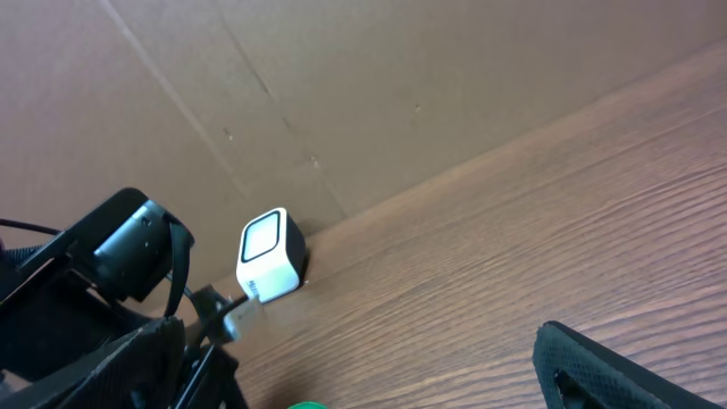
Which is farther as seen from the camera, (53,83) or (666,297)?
(53,83)

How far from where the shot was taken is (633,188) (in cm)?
36.1

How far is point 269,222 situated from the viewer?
1.931ft

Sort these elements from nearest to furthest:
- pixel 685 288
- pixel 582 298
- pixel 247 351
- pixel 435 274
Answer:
pixel 685 288
pixel 582 298
pixel 435 274
pixel 247 351

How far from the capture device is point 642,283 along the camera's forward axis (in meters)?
0.28

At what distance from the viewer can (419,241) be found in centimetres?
47.8

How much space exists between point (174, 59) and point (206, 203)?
25.1 cm

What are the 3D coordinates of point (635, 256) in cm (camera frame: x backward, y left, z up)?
(-29.7, -22.4, -4.3)

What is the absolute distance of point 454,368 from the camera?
29.7 centimetres

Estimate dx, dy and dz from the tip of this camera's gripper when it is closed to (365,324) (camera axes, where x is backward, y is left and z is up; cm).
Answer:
(-30.4, -0.6, -9.6)

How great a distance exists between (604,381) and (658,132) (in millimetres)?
466

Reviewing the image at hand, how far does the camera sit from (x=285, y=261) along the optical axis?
1.713 ft

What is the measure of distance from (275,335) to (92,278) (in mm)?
271

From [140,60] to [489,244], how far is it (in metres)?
0.58

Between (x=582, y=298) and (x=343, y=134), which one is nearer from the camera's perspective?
(x=582, y=298)

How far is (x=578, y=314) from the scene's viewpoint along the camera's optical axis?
0.918 feet

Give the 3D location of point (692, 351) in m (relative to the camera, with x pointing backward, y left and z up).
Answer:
(-0.222, -0.202, -0.090)

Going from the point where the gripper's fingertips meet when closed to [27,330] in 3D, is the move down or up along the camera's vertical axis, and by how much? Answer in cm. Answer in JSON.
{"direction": "down", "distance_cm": 4.0}

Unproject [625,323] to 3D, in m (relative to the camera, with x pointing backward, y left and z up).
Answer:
(-0.256, -0.186, -0.084)

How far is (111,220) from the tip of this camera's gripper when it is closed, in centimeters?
23.3

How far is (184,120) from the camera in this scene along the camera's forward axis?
2.002 ft

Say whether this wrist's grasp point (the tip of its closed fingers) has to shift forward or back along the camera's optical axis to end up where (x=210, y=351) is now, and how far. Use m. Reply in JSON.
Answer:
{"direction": "forward", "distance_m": 0.170}

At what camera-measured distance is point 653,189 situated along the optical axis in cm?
34.6

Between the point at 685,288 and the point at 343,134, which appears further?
the point at 343,134

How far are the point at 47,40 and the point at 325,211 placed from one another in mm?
511

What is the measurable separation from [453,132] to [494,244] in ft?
0.80

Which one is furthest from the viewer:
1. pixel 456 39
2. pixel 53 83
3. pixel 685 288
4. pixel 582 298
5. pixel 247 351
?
pixel 53 83
